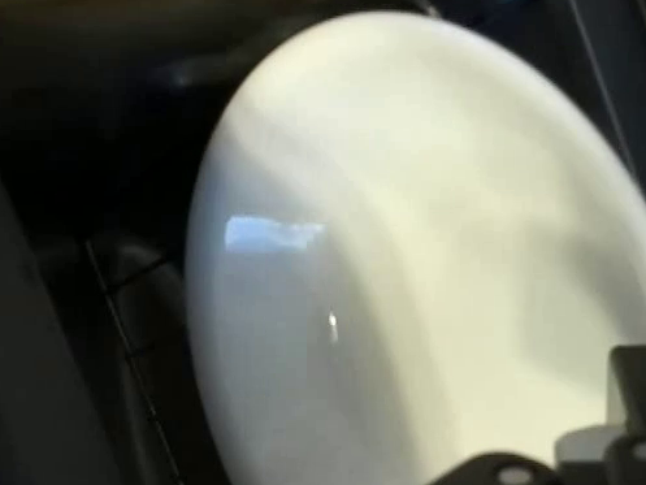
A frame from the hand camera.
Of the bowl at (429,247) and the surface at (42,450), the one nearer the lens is the surface at (42,450).
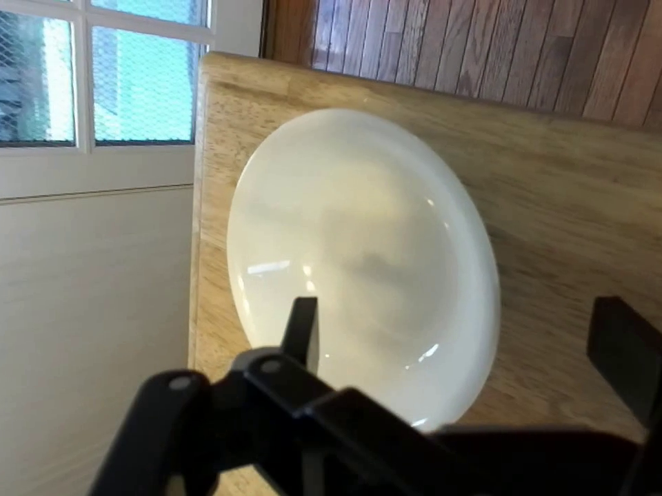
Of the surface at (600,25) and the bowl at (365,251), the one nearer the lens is the bowl at (365,251).
